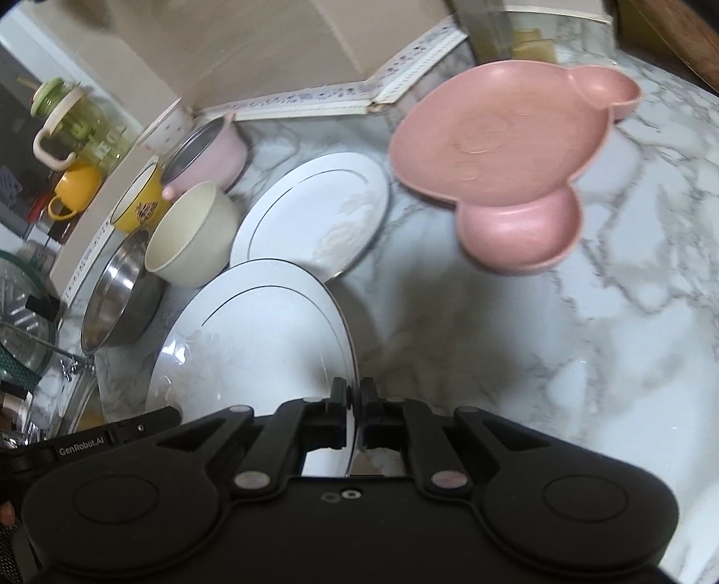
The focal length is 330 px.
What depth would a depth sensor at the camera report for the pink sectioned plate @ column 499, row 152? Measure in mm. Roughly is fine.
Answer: 219 millimetres
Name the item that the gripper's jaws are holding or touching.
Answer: A white plate with a dark rim line
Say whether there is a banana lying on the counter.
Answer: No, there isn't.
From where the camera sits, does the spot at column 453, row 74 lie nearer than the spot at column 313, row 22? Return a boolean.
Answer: False
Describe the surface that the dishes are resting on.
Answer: A white and grey marble-patterned countertop
